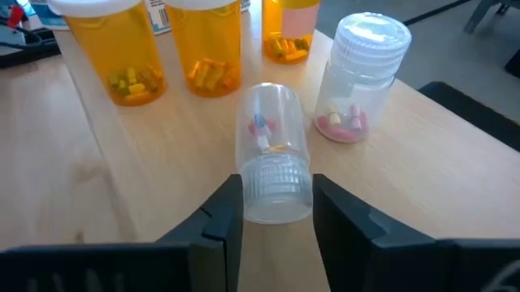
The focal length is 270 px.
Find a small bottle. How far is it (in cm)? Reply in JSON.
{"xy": [372, 39], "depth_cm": 10.9}
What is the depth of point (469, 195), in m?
0.134
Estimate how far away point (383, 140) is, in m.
0.157
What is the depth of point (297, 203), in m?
0.100
